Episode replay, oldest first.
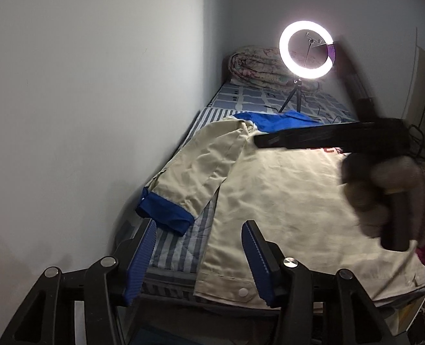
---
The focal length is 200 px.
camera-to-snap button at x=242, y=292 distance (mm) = 262
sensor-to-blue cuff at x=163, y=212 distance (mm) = 365
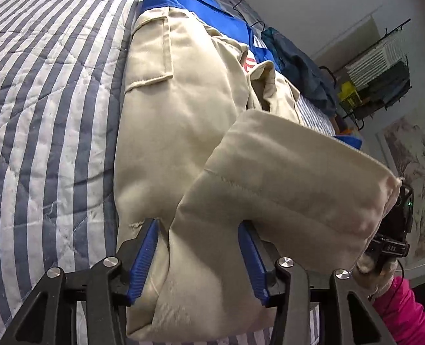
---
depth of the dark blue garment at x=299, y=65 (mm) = 452
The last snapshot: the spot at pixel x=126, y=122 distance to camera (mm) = 124
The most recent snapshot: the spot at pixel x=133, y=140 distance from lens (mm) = 118
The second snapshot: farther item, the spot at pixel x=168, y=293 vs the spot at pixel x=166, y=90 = spot at pixel x=166, y=90
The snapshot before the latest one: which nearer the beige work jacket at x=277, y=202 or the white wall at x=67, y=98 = white wall
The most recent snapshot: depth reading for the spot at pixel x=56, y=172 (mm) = 101
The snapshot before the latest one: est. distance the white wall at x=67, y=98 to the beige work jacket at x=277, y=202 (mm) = 431
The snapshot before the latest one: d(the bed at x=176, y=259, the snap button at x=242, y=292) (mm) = 118
